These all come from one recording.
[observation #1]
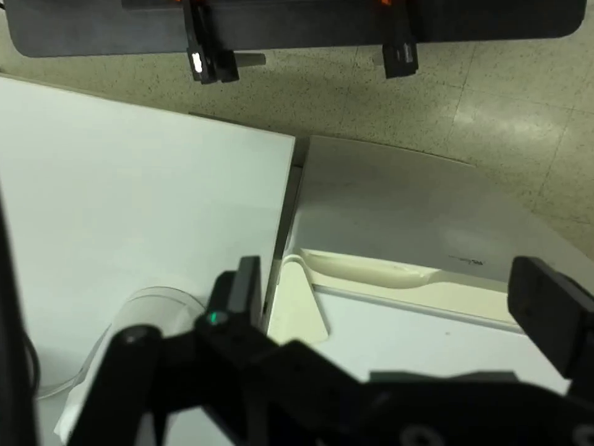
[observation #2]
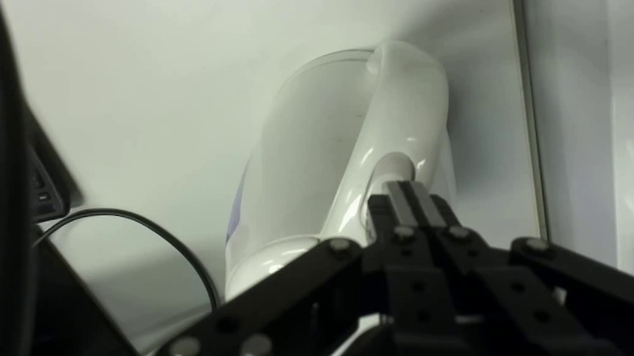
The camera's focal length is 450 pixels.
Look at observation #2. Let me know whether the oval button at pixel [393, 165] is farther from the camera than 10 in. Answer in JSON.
{"value": false}

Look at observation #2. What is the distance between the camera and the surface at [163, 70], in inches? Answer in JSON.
{"value_in": 17.1}

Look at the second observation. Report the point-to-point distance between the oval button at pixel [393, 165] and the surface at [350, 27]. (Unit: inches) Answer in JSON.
{"value_in": 8.8}

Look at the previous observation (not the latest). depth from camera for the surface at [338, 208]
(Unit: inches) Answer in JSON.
{"value_in": 27.6}

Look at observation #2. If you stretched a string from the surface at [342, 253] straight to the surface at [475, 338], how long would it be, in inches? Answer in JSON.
{"value_in": 1.5}

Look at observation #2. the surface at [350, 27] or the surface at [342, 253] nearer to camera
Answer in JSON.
{"value": "surface at [342, 253]"}

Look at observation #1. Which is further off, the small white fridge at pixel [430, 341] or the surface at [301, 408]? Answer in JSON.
{"value": "small white fridge at pixel [430, 341]"}

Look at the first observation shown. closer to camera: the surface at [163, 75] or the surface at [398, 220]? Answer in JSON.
{"value": "surface at [398, 220]"}

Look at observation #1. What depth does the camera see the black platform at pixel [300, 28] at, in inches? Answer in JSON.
{"value_in": 19.2}

